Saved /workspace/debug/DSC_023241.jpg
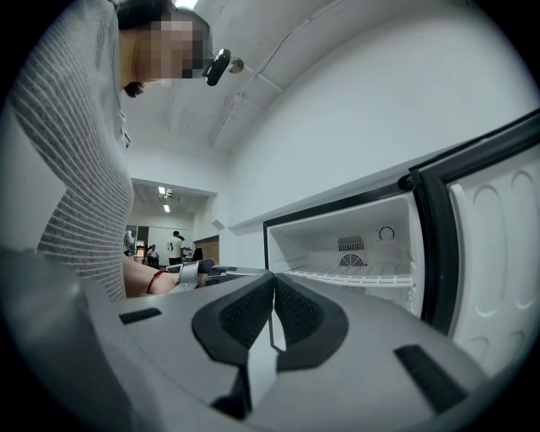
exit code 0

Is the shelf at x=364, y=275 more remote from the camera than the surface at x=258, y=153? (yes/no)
no
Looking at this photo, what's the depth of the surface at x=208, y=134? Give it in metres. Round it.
Approximately 2.2 meters.
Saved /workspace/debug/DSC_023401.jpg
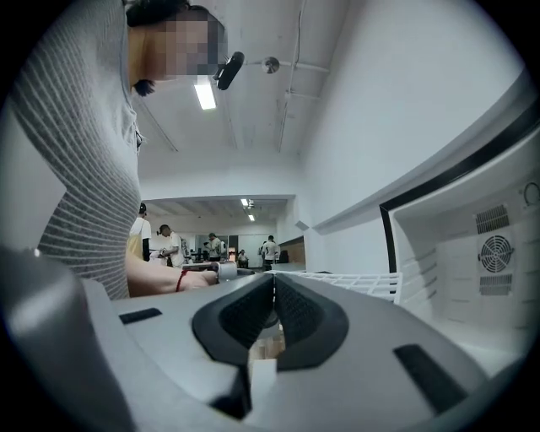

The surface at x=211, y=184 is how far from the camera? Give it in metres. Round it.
2.3 meters.
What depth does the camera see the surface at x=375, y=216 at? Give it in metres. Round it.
Roughly 0.9 meters from the viewpoint.
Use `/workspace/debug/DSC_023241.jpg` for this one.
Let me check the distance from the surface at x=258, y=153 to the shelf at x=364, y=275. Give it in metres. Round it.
About 1.7 meters apart.
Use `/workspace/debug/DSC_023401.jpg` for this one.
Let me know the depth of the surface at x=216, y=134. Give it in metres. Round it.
I'd estimate 2.3 meters.
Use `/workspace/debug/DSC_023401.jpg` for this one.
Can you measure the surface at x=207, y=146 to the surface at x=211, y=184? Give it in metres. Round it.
I'd say 1.1 meters.
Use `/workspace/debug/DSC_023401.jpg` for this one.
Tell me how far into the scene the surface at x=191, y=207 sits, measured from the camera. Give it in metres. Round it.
I'd estimate 4.6 meters.
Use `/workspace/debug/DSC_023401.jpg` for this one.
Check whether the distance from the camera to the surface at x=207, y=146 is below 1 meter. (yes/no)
no
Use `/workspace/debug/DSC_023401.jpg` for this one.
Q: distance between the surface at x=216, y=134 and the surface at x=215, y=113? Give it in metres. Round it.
It comes to 0.5 meters.
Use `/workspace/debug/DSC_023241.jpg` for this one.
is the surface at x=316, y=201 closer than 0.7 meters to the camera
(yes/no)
no
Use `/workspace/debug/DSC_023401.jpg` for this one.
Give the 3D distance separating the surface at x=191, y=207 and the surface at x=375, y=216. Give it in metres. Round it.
About 5.5 meters, straight-line.
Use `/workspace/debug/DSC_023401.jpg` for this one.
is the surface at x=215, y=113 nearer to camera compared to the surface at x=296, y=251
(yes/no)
yes
